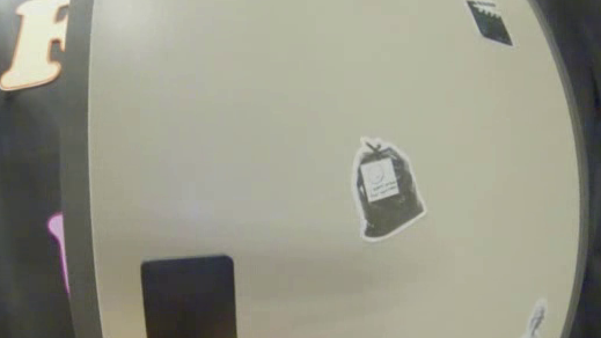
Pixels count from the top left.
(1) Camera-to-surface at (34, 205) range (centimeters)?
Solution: Maybe 67.4 cm.
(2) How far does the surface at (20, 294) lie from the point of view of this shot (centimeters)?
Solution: It's roughly 61.0 cm from the lens.
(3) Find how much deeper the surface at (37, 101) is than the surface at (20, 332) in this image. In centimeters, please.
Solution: 14.6 cm behind.
